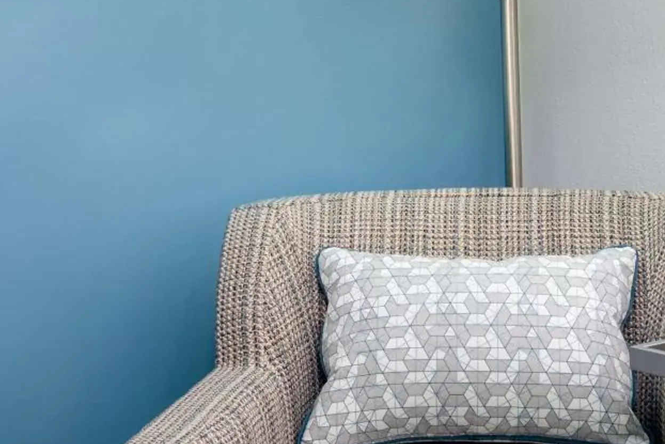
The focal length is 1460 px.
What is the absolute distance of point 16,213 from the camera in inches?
92.7

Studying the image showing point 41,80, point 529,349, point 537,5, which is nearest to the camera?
point 529,349

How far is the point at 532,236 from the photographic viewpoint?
2278 mm

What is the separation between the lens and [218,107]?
2568 millimetres

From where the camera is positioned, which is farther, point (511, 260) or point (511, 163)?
point (511, 163)

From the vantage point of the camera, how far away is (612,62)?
9.15 ft

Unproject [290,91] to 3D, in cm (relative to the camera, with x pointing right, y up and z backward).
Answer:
(-8, 24, -266)

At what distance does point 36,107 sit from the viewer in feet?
7.74

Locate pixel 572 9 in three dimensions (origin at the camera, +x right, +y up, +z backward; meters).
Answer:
(0.48, 0.42, -2.87)

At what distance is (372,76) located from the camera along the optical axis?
2.78 meters

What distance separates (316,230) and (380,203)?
4.5 inches

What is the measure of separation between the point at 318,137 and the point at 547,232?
0.59 meters

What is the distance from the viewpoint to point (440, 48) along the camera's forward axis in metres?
2.88

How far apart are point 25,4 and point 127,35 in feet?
0.61

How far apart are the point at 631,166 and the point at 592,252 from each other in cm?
62

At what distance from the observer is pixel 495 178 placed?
303cm

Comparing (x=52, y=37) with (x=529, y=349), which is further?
(x=52, y=37)

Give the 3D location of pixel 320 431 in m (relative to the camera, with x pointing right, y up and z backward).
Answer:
(-0.02, -0.30, -2.06)

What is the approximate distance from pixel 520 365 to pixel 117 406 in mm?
820

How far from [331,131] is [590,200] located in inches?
24.3

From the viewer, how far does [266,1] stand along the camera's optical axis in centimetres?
261

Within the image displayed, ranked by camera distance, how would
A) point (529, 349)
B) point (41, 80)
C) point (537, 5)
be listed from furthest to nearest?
point (537, 5)
point (41, 80)
point (529, 349)

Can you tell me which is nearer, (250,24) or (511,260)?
(511,260)
